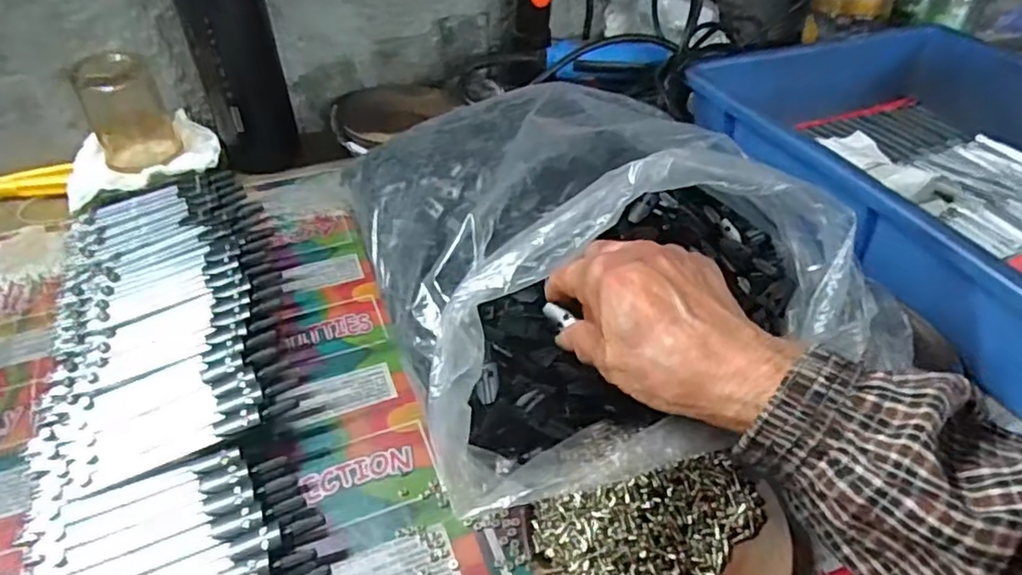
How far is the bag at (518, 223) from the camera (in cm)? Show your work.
Opposite edges: (402, 363), (855, 215)
Physical size ~ 27.4 cm
Apparent size = sqrt((855 - 402)**2 + (363 - 215)**2) = 477 px
Focal length ~ 640 px
Distance from the camera = focal length * physical size / apparent size = 640 * 27.4 / 477 = 36.8 cm
